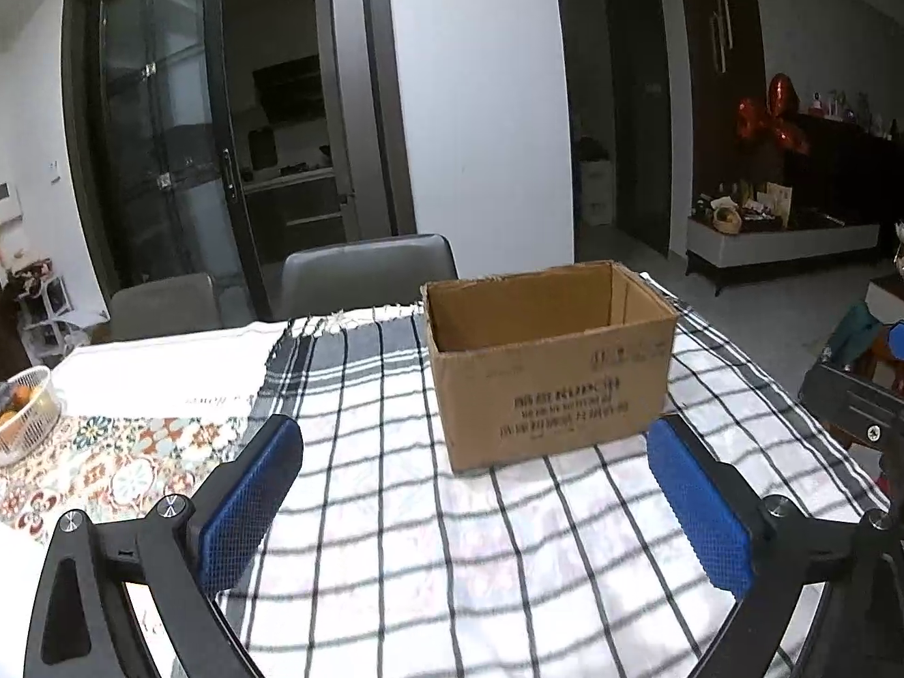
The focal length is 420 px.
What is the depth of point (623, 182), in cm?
338.5
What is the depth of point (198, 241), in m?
1.524
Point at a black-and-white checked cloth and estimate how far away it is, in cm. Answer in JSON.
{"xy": [411, 550], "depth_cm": 32.3}
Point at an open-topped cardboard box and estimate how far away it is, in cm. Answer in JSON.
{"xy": [548, 373], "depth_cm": 36.2}
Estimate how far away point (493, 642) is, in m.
0.237
